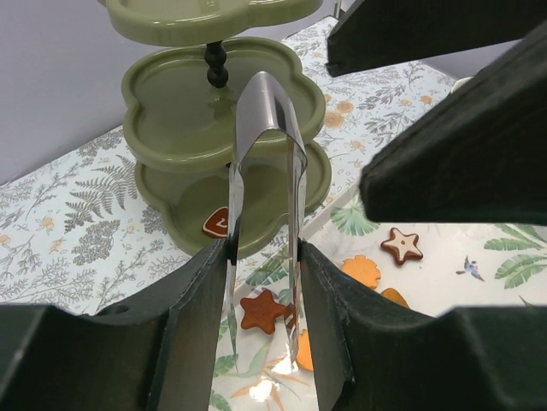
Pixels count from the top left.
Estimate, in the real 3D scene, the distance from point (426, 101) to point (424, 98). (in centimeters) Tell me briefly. The segment joining point (426, 101) and point (424, 98) has a length of 0.6 centimeters.
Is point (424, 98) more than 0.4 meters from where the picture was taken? Yep
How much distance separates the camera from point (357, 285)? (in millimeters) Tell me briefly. The z-distance from the camera to point (357, 285) is 95 millimeters.
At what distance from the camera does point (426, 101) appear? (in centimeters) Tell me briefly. Looking through the camera, point (426, 101) is about 57.2 centimeters away.
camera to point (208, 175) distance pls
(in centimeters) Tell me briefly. Seen from the camera, point (208, 175) lies at a depth of 49.5 centimeters.
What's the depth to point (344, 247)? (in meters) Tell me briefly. In camera coordinates, point (344, 247) has a depth of 0.418 meters.
